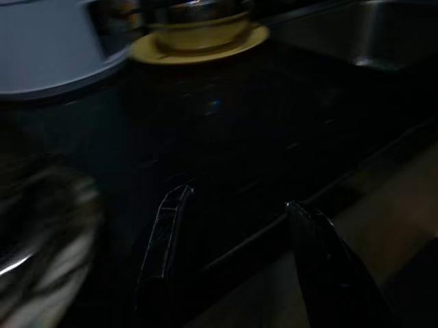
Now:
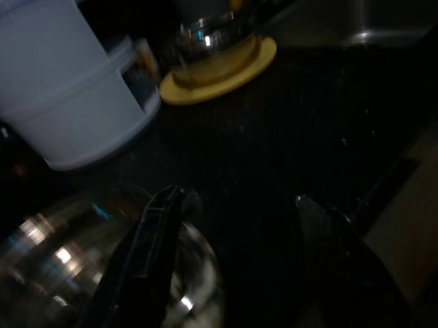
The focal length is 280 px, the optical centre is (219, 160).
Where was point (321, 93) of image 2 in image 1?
[293, 89]
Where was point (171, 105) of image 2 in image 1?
[139, 63]
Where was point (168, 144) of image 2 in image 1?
[117, 98]
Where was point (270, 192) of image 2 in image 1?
[200, 169]
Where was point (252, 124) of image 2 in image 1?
[212, 100]
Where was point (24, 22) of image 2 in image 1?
out of view
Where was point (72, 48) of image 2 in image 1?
out of view
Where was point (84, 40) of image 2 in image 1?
out of view
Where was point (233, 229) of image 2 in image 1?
[143, 196]
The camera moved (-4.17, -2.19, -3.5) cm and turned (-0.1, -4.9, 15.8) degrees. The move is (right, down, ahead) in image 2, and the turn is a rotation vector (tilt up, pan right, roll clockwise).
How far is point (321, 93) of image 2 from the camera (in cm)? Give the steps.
Match in image 1: (293, 89)
Lens distortion: small
Corrected for the turn = (293, 89) rotated by (0.1, 4.9, -15.8) degrees = (296, 66)
Disparity in y = 66 - 93 = -27 px
Pixels from centre = 66 - 160 = -94 px
Depth = (focal length × move down - pixels from centre × move ahead) / disparity = (280 × (-2.19) - (-94) × (-3.5)) / (-27) = (-613.2 - 329) / (-27) = -942.2 / (-27) = 34.9 cm
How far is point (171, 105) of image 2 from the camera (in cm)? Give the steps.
Match in image 1: (139, 63)
Lens distortion: small
Corrected for the turn = (139, 63) rotated by (0.1, 4.9, -15.8) degrees = (141, 86)
Disparity in x = 141 - 171 = -30 px
Pixels from centre = 141 - 219 = -78 px
Depth = (focal length × move right - pixels from centre × move ahead) / disparity = (280 × (-4.17) - (-78) × (-3.5)) / (-30) = (-1167.6 - 273) / (-30) = -1440.6 / (-30) = 48.0 cm
